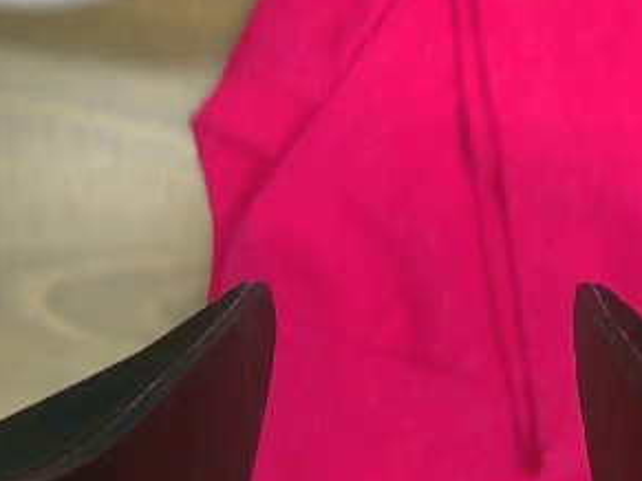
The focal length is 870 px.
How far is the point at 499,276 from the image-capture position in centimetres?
27.3

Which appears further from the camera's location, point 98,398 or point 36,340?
point 36,340

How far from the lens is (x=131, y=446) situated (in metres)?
0.091

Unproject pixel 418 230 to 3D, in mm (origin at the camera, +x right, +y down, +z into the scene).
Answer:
(31, -3, 271)

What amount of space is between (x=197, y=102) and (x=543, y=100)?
10.8 cm

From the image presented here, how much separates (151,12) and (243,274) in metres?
0.084

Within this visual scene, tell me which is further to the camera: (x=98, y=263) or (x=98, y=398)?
(x=98, y=263)

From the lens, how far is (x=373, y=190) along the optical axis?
26.9 cm

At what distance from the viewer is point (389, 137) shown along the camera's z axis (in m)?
0.268

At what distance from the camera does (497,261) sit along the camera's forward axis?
27.3 centimetres

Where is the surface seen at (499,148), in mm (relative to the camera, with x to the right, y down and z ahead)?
(57, -29, 270)

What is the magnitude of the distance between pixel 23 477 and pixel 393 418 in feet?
0.686

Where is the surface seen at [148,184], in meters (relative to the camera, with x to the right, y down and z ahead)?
(-0.051, -0.017, 0.270)

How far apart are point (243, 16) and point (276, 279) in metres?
0.081

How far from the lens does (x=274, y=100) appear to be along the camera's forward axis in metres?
0.266

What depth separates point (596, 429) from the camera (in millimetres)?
123

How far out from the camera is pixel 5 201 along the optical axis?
270 mm

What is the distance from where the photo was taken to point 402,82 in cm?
26.7

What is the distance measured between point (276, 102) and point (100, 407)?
0.590ft

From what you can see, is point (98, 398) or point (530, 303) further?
point (530, 303)
